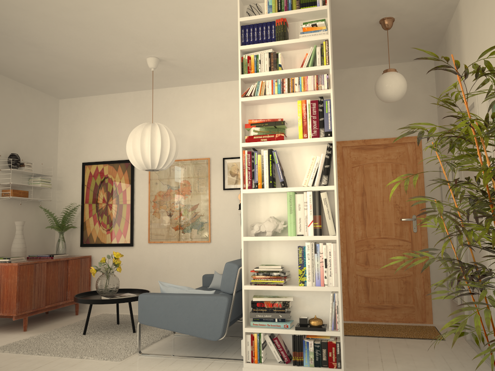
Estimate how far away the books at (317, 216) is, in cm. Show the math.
Edge pixels: (317, 191), (318, 235)
Physical size: about 33.3 cm
Size in the image = sqrt((318 - 317)^2 + (235 - 191)^2) = 44 px
Focal length: about 430 px
Distance = focal length * physical size / size in the image = 430 * 33.3 / 44 = 325.4 cm
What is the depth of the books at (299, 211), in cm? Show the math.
Edge pixels: (299, 193), (301, 235)
Physical size: about 31.6 cm
Size in the image = sqrt((301 - 299)^2 + (235 - 193)^2) = 42 px
Distance = focal length * physical size / size in the image = 430 * 31.6 / 42 = 323.5 cm
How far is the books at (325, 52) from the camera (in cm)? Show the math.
Edge pixels: (325, 40), (326, 64)
Physical size: about 18.7 cm
Size in the image = sqrt((326 - 325)^2 + (64 - 40)^2) = 24 px
Distance = focal length * physical size / size in the image = 430 * 18.7 / 24 = 335.0 cm
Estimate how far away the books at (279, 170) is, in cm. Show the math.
Edge pixels: (274, 149), (284, 187)
Physical size: about 29.9 cm
Size in the image = sqrt((284 - 274)^2 + (187 - 149)^2) = 39 px
Distance = focal length * physical size / size in the image = 430 * 29.9 / 39 = 329.7 cm
